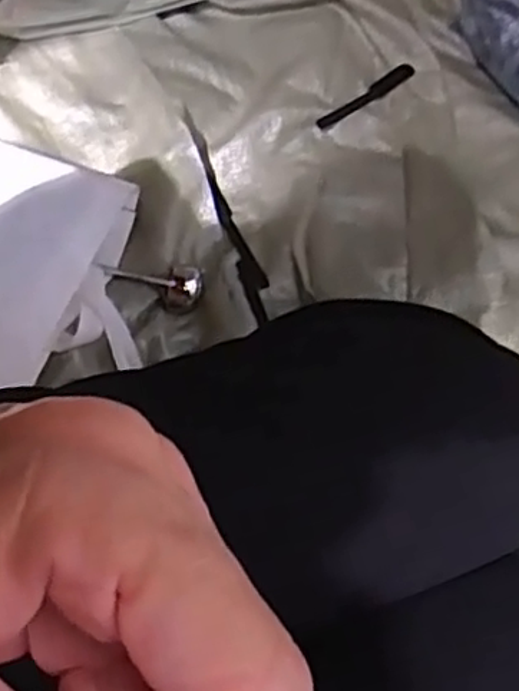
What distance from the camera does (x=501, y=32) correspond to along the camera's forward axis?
2.889ft

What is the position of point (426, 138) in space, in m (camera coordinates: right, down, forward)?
(0.163, -0.205, 0.883)

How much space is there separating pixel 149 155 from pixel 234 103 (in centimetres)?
11.5

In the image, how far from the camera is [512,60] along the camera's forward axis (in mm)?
881

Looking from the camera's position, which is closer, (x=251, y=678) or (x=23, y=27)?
(x=251, y=678)

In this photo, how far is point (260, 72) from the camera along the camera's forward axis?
0.896 metres

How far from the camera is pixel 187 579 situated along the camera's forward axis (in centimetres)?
12.6

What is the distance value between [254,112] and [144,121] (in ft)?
0.363

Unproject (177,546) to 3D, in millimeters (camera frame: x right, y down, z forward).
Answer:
(-12, 30, 126)

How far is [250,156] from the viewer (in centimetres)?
85.1

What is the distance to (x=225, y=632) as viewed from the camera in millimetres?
126

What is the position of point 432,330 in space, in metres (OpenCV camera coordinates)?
(0.069, -0.006, 0.359)

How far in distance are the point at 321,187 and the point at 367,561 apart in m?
0.593

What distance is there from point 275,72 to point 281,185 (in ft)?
0.411

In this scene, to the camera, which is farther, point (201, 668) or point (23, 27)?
point (23, 27)

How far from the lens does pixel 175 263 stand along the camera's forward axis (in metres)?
0.791

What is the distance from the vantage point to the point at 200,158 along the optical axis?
814mm

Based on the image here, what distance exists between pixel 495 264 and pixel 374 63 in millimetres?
257

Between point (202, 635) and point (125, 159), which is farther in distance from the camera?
point (125, 159)

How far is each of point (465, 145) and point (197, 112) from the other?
281 mm

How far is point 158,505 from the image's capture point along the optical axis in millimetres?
129
